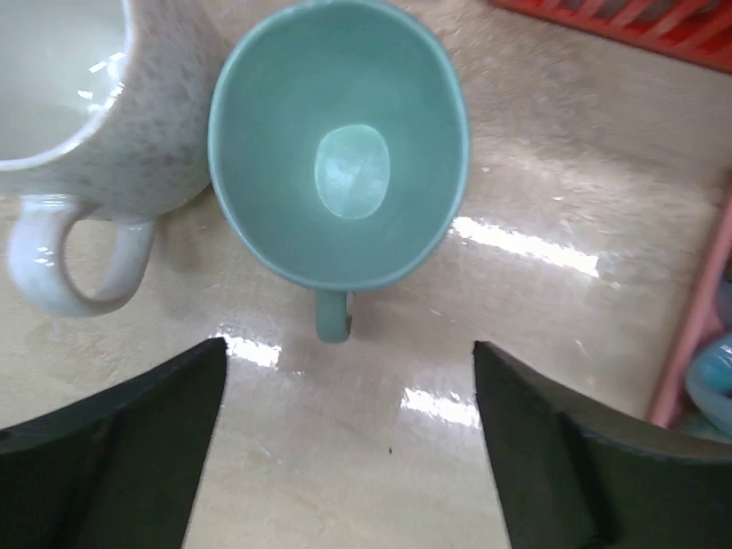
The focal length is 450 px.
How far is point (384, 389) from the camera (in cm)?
21.0
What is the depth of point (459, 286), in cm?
20.6
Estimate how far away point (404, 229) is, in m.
0.17
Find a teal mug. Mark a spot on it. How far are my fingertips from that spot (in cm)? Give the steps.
Where the fingertips would meet: pixel (348, 352), depth ≈ 14.8 cm
Teal mug: pixel (339, 136), depth ≈ 19.6 cm
Ahead = object depth − fingertip depth = 19.6 − 14.8 = 4.8 cm
Right of the fingertips ≈ -0.7 cm
Down from the fingertips ≈ -8.7 cm
Distance = √(ahead² + right² + down²) = √(4.8² + (-0.7)² + (-8.7)²) = 10.0 cm
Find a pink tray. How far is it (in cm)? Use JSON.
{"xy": [700, 326], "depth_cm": 19.4}
